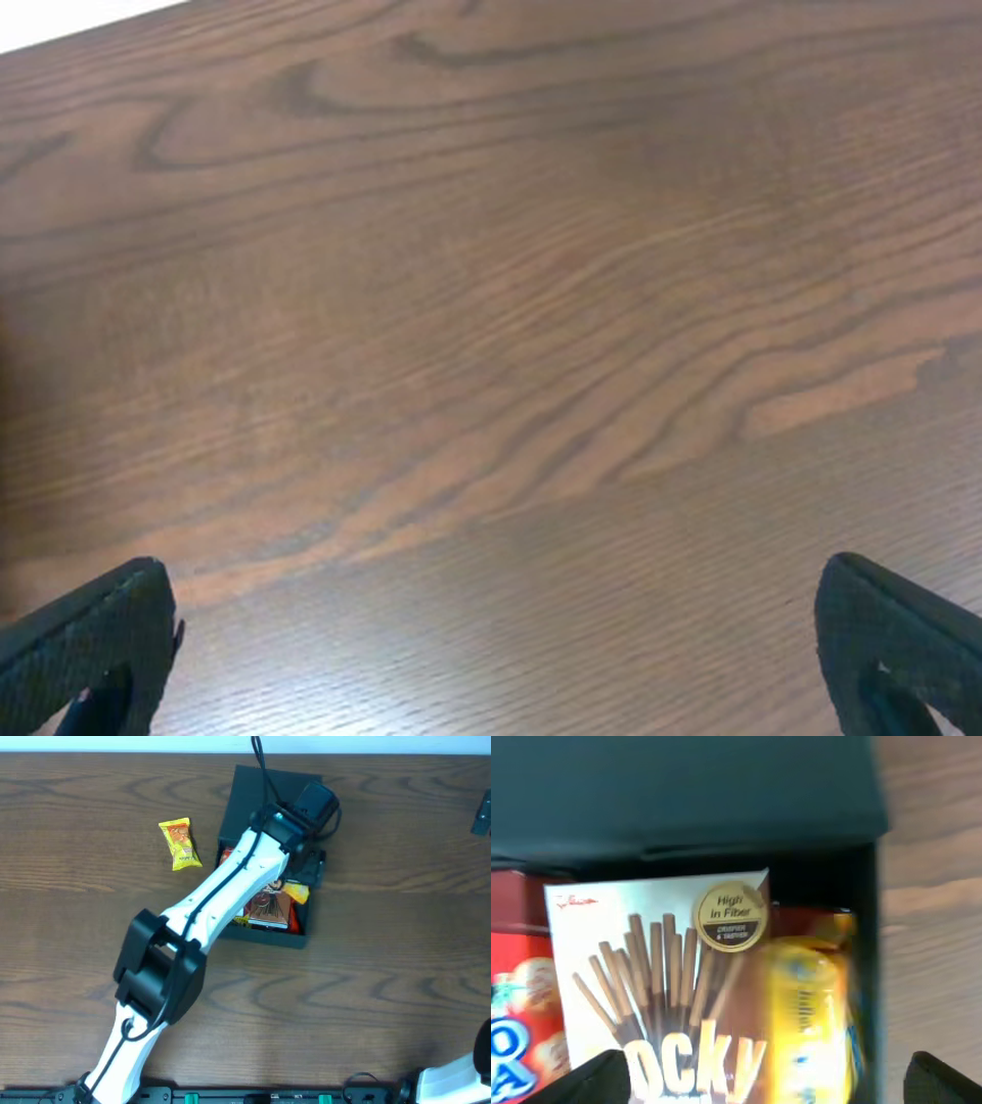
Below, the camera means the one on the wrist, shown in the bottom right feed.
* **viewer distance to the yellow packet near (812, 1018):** 5 in
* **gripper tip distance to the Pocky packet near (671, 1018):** 2 in
